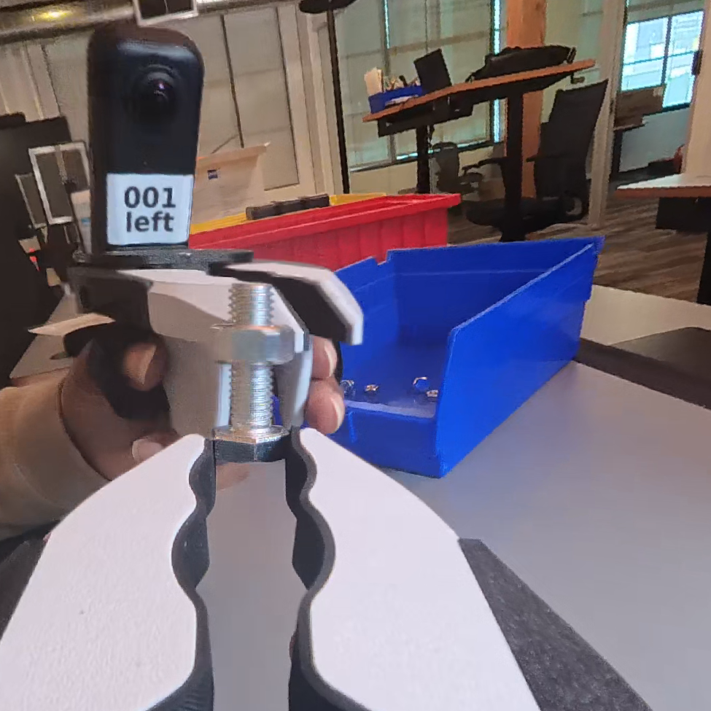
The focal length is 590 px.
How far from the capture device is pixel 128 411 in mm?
233

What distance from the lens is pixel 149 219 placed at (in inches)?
10.70

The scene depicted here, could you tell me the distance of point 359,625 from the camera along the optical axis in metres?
0.07

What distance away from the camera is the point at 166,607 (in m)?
0.07

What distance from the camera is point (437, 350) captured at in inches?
26.24

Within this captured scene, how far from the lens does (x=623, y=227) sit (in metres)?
5.79

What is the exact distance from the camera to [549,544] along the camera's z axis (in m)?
0.32
